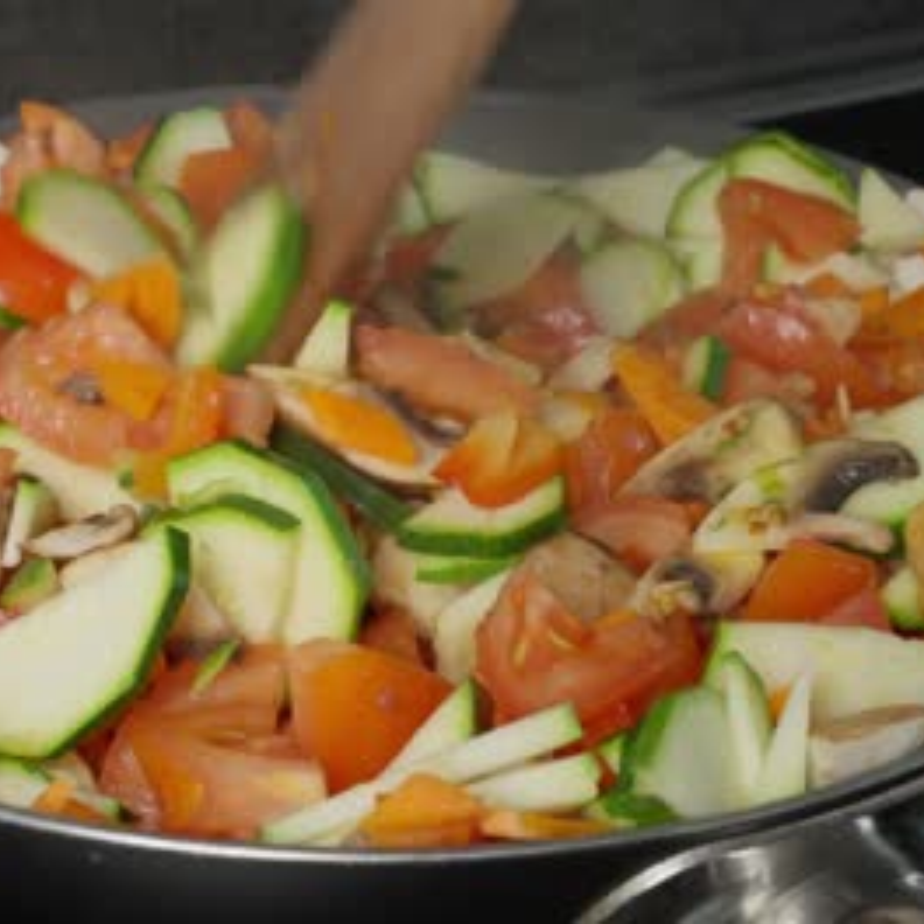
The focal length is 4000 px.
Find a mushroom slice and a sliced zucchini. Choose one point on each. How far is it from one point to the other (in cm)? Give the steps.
Mushroom slice: pixel (369, 404), depth ≈ 73.1 cm
Sliced zucchini: pixel (876, 666), depth ≈ 68.2 cm
Offset in the image plane ≈ 9.7 cm
Depth offset = 73.1 - 68.2 = 4.9 cm
Distance = sqrt(offset in the image plane^2 + depth offset^2) = sqrt(9.7^2 + 4.9^2) = 10.9 cm
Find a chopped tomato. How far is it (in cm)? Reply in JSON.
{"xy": [579, 659], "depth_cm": 67.3}
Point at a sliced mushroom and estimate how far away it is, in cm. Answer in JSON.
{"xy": [806, 502], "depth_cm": 72.2}
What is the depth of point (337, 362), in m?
0.74
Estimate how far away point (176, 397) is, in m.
0.73
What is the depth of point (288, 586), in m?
0.69
